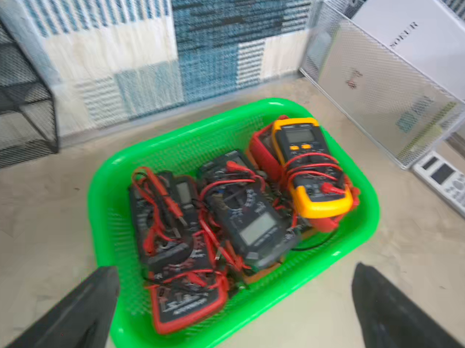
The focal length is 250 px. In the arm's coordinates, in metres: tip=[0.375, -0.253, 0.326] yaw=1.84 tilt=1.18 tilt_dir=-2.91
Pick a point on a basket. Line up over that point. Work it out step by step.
Basket: pixel (335, 256)
Spot straight below the gripper: (220, 331)
Offset right in the image ≈ 0.140 m
Offset up in the image ≈ 0.071 m
Image right, in the arm's axes = (cos(yaw), sin(yaw)) = (cos(1.84), sin(1.84)) = (-0.266, 0.964)
Image up, in the arm's axes = (-sin(yaw), cos(yaw)) = (-0.964, -0.266)
Move = offset right × image right + offset up × image up = 0.140 × (-0.266, 0.964) + 0.071 × (-0.964, -0.266) = (-0.106, 0.116) m
New position = tip + move = (0.375, -0.253) + (-0.106, 0.116) = (0.269, -0.137) m
Distance to move = √((-0.106)² + 0.116²) = 0.157 m
Lined up to begin with (within 0.02 m)? 0.157 ≥ 0.02, so no
